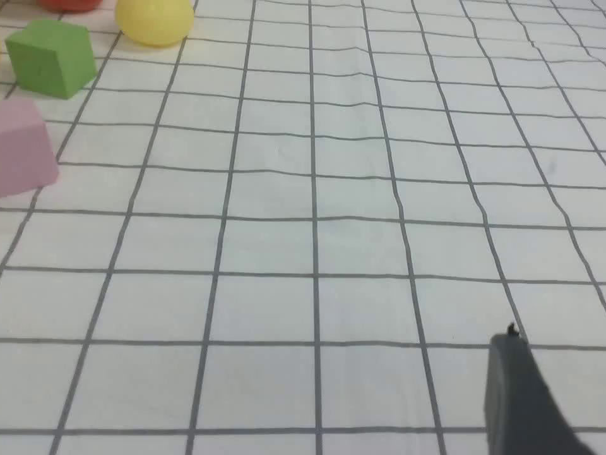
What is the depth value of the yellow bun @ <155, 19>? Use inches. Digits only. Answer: 17
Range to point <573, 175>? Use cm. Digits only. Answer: 37
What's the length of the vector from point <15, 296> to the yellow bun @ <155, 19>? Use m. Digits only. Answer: 0.24
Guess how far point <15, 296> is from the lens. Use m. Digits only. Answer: 0.28
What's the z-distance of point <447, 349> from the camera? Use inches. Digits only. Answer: 10
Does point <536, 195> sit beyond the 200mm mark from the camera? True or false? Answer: True
